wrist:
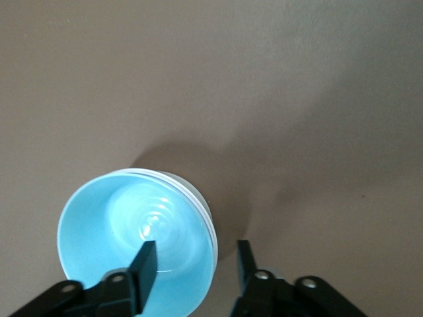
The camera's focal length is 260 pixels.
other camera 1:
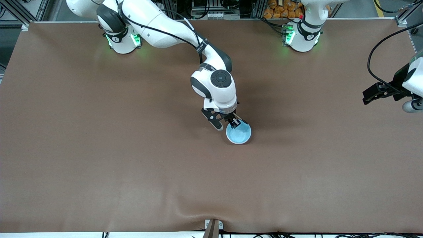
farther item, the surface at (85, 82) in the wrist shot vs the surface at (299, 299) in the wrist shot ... the surface at (85, 82) in the wrist shot
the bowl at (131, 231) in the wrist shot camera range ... 218 mm
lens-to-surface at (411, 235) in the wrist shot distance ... 200 mm
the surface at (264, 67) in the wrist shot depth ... 200 mm
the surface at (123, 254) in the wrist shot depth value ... 216 mm
